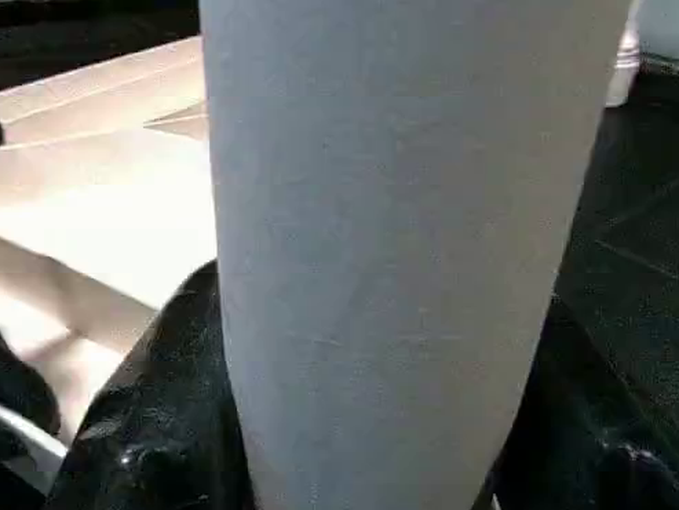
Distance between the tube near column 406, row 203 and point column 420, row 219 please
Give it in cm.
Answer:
0.2
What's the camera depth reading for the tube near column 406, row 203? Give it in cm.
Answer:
5.1
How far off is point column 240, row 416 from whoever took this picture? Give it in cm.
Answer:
7.1
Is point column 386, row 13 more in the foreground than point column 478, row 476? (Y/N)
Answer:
Y
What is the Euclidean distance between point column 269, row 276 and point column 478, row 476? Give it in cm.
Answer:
4.1
